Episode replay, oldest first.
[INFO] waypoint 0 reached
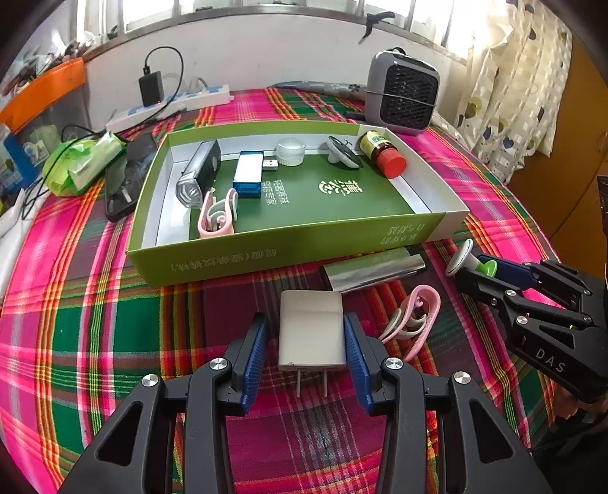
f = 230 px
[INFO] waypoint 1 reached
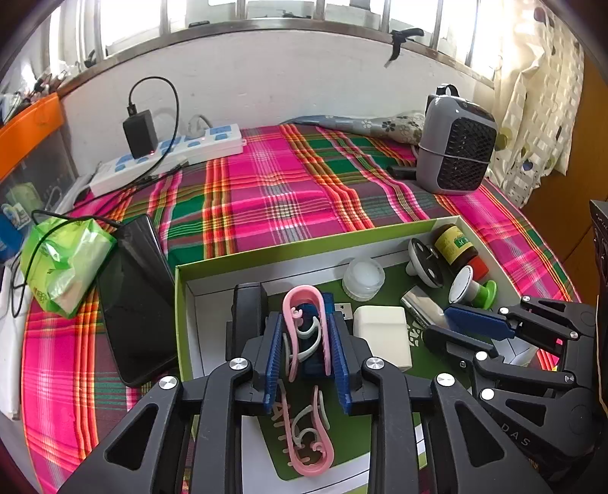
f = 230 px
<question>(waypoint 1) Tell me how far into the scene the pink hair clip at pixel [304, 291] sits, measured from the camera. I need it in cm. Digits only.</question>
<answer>12.2</answer>
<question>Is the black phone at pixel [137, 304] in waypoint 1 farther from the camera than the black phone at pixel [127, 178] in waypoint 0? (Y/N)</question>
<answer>N</answer>
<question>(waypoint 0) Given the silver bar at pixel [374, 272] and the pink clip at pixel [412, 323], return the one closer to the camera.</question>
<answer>pink clip</answer>
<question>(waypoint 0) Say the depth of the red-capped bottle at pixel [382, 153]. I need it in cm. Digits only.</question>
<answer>20.8</answer>
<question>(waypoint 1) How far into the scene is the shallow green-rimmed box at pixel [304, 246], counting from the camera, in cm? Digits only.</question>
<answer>14.8</answer>
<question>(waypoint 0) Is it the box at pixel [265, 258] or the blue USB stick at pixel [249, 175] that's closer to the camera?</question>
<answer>box</answer>
